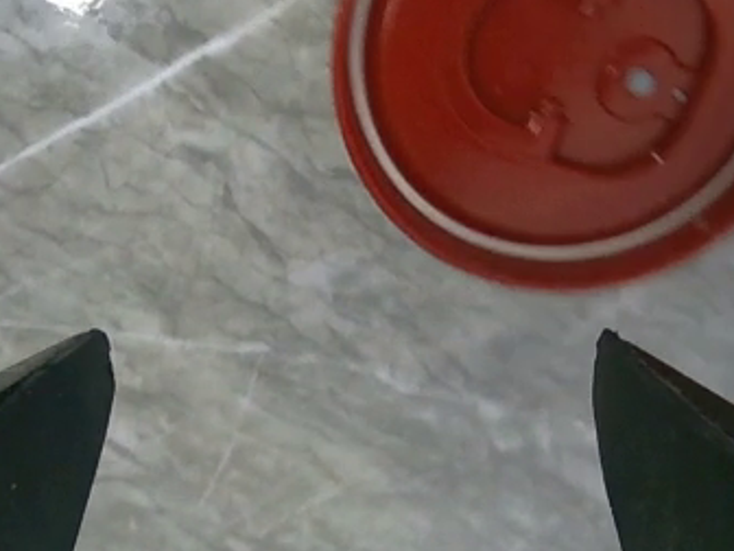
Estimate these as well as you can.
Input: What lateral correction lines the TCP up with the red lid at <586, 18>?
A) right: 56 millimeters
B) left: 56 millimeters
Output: A
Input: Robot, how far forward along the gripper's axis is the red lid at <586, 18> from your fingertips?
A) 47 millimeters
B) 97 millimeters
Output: B
